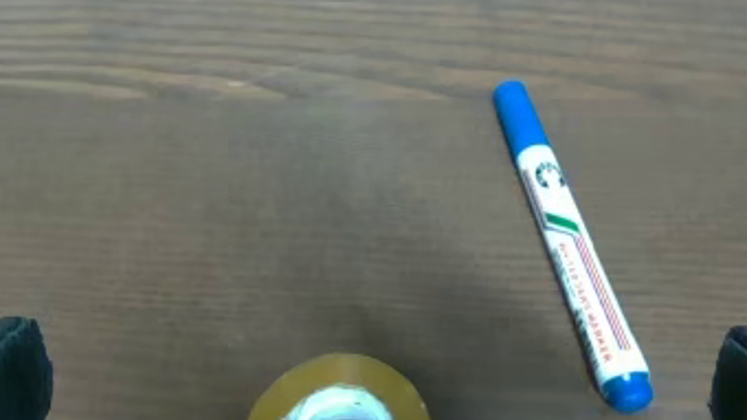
> From the fingertips, how far forward (along the gripper axis) is the tape roll near (x=337, y=390) in cm?
Something like 8.5 cm.
> how far to strafe and how far to raise or lower to aim at the tape roll near (x=337, y=390)
Use cm.
Correction is 1.1 cm to the left and 9.9 cm down.
> 13 cm forward along the gripper axis — would that still leave it short of the marker near (x=611, y=346)?
No.
